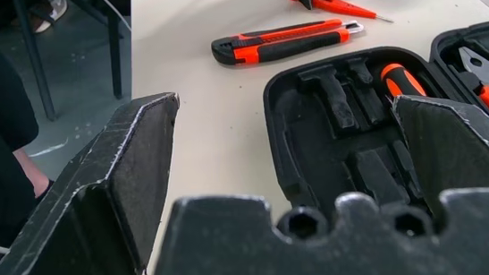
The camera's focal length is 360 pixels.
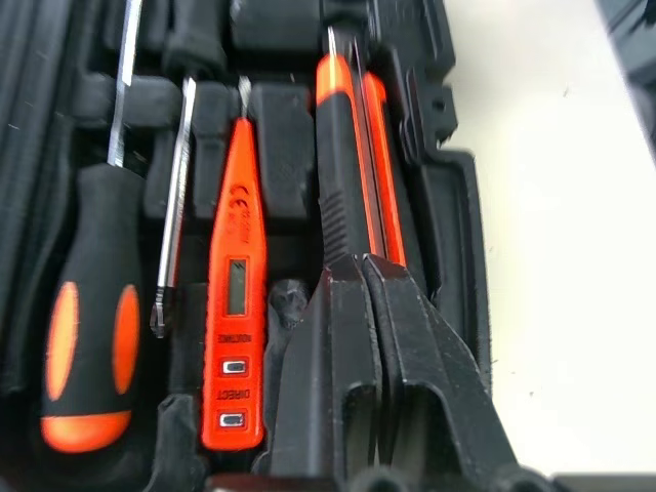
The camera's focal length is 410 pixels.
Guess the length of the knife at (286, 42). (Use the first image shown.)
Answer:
About 153mm.
